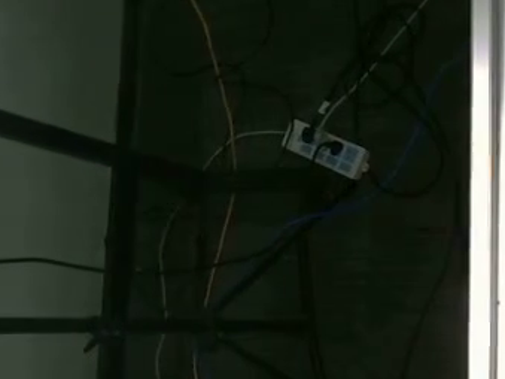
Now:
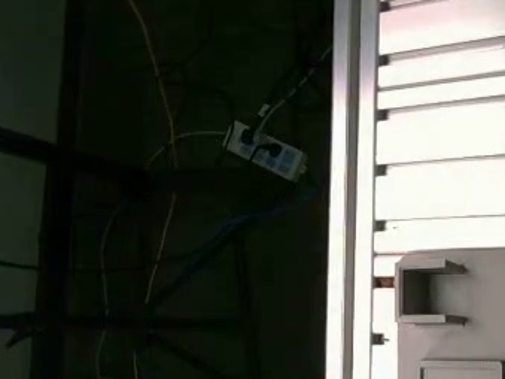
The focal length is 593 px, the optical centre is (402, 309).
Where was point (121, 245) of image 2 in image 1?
[180, 248]
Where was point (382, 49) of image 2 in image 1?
out of view
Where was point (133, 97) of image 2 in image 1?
[190, 99]
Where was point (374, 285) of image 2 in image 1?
out of view
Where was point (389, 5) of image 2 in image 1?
out of view
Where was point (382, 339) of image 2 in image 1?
out of view
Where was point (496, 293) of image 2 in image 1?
out of view
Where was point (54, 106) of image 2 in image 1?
[114, 110]
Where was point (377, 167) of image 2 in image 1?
out of view
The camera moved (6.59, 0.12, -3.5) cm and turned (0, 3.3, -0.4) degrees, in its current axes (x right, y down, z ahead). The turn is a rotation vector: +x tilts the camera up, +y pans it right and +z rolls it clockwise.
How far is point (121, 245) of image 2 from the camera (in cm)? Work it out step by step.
Same point in image 1: (180, 248)
Lens distortion: small
Corrected for the turn = (180, 248) rotated by (0, -3.3, 0.4) degrees = (141, 245)
Parallax in x = 141 - 121 = 20 px
Pixels from centre = 141 - 402 = -261 px
Depth = (focal length × move right - pixels from centre × move ahead) / parallax = (593 × 6.59 - (-261) × (-3.5)) / 20 = (3907.87 - 913.5) / 20 = 2994.37 / 20 = 149.7 cm
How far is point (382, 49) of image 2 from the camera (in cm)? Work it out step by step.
Same point in image 1: out of view, so can't triangulate
Estimated depth ≈ 36.5 cm
